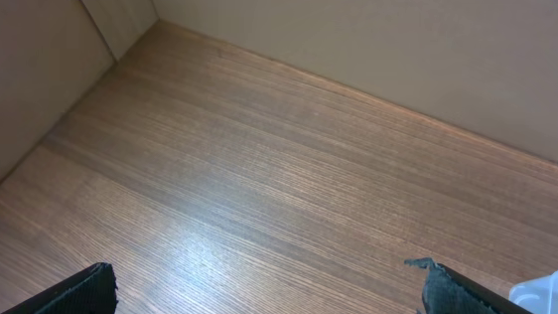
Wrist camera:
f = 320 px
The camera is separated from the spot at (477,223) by 15 inches.
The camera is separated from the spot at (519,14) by 12 inches.
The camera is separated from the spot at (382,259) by 14 inches.
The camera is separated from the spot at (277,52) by 19 inches.
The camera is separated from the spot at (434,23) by 14 inches.
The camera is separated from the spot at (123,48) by 21 inches.
